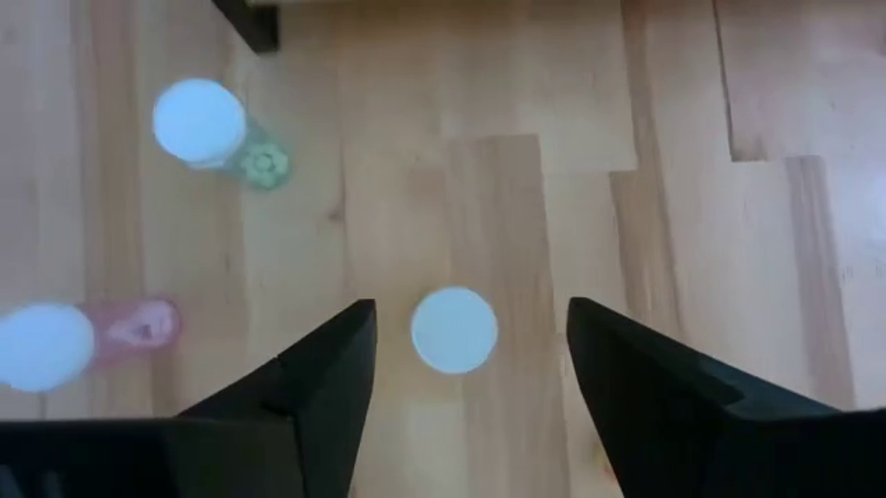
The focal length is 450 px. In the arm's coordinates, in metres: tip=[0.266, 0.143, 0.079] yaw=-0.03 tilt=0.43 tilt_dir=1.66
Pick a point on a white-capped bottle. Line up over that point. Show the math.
White-capped bottle: at (456, 331)
Where the gripper would land: (477, 311)
Gap right in the picture ≈ -0.007 m
Gap up in the picture ≈ -0.006 m
Picture right, in the arm's axes = (cos(yaw), sin(yaw)) = (cos(-0.03), sin(-0.03)) = (1.000, -0.030)
Picture up, in the arm's axes = (-sin(yaw), cos(yaw)) = (0.030, 1.000)
Move = gap right · picture right + gap up · picture up = -0.007 · (1.000, -0.030) + (-0.006) · (0.030, 1.000) = (-0.007, -0.006) m
New position = tip + move = (0.266, 0.143) + (-0.007, -0.006) = (0.259, 0.137) m
Distance to move = √((-0.007)² + (-0.006)²) = 0.009 m
Lined up to begin with (within 0.02 m)? 0.009 < 0.02, so yes
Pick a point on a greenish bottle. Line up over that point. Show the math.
Greenish bottle: at (200, 122)
Where the gripper would land: (477, 311)
Gap right in the picture ≈ -0.087 m
Gap up in the picture ≈ 0.057 m
Picture right, in the arm's axes = (cos(yaw), sin(yaw)) = (cos(-0.03), sin(-0.03)) = (1.000, -0.030)
Picture up, in the arm's axes = (-sin(yaw), cos(yaw)) = (0.030, 1.000)
Move = gap right · picture right + gap up · picture up = -0.087 · (1.000, -0.030) + 0.057 · (0.030, 1.000) = (-0.085, 0.060) m
New position = tip + move = (0.266, 0.143) + (-0.085, 0.060) = (0.181, 0.203) m
Distance to move = √((-0.085)² + 0.060²) = 0.104 m
Lined up to begin with (within 0.02 m)? 0.104 ≥ 0.02, so no
